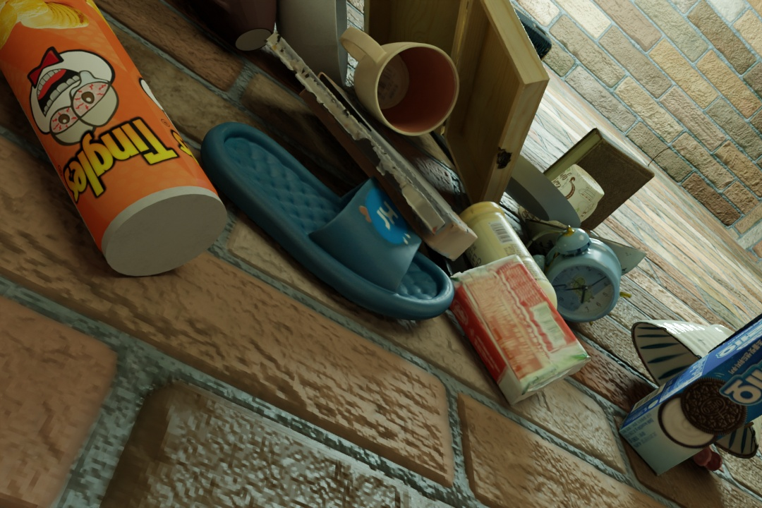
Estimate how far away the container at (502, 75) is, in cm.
92.7
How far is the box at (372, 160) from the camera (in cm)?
56.3
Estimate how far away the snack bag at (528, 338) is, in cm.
53.5
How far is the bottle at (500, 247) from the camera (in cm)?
62.1
